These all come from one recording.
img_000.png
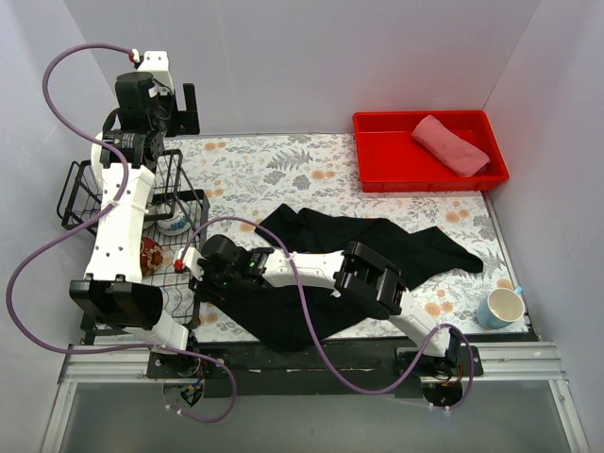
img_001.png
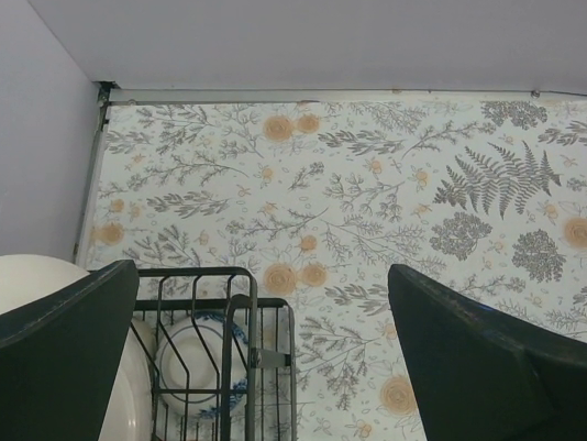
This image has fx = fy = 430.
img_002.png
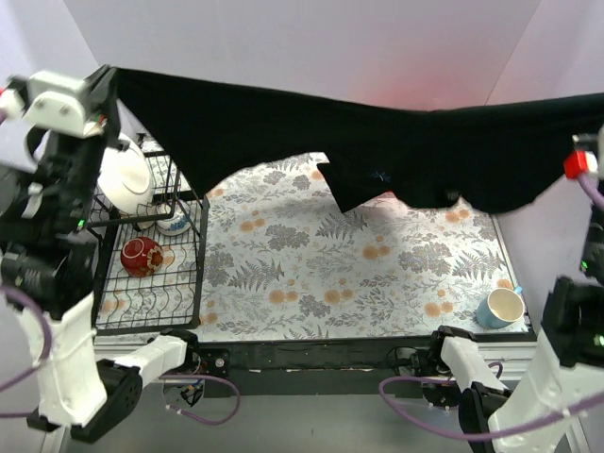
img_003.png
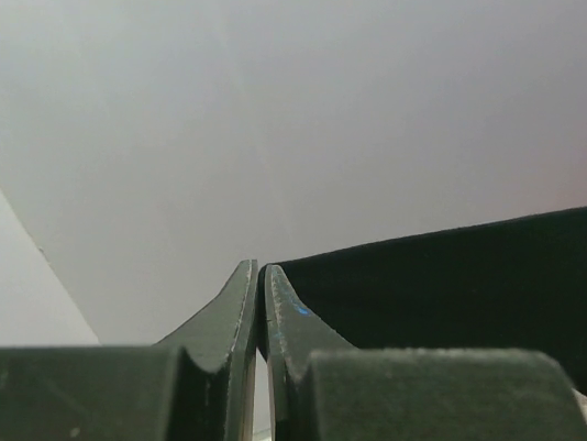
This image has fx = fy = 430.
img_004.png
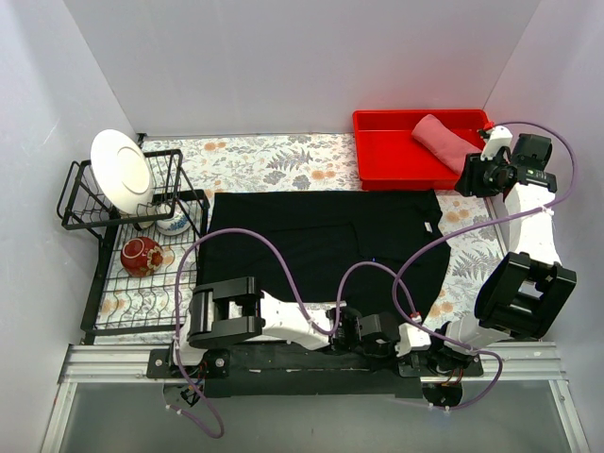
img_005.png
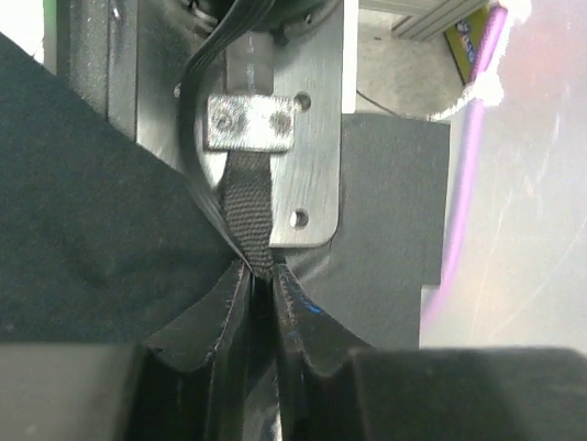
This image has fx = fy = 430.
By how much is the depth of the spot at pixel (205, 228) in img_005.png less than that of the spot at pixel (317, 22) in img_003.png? 457 millimetres.
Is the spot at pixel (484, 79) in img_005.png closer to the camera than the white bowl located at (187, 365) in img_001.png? Yes.
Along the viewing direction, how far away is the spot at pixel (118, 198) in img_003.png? 632 millimetres.
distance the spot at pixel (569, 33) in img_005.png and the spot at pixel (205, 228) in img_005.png 173 millimetres.
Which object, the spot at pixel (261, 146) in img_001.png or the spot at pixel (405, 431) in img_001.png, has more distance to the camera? The spot at pixel (261, 146) in img_001.png.
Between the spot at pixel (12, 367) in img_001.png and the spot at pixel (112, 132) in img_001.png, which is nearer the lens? The spot at pixel (12, 367) in img_001.png.
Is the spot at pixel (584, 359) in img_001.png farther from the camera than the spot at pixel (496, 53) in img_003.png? No.
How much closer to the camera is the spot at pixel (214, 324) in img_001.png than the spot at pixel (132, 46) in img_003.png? 116 millimetres.
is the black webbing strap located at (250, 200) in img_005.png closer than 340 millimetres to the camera Yes.
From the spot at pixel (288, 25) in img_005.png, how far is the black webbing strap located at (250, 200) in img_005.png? 58 millimetres.
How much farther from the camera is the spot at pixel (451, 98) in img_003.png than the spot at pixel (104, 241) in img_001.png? 139 millimetres.
